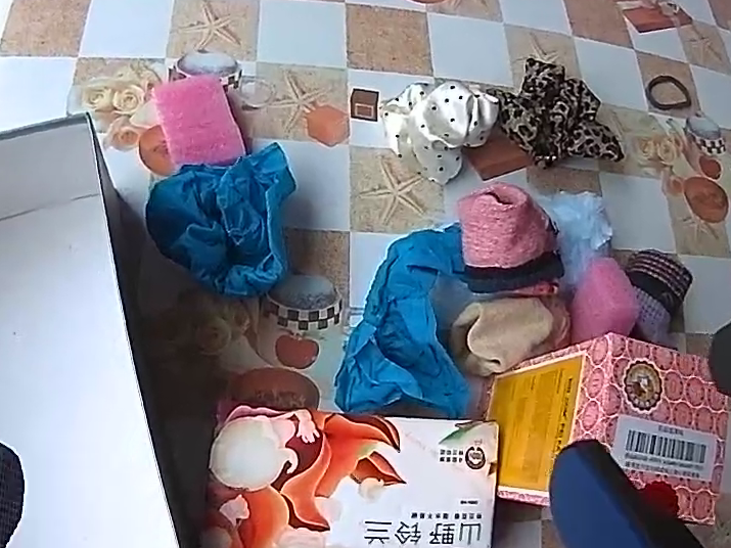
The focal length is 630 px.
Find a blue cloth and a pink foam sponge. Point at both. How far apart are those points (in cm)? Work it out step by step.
Blue cloth: pixel (211, 218), depth: about 35.4 cm
Pink foam sponge: pixel (194, 111), depth: about 39.3 cm
Offset in the image plane: about 7.4 cm
Depth offset = 39.3 - 35.4 = 3.9 cm
Total distance = sqrt(offset in the image plane^2 + depth offset^2) = sqrt(7.4^2 + 3.9^2) = 8.4 cm
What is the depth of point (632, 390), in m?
0.232
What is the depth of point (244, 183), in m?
0.368
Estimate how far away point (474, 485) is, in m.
0.300
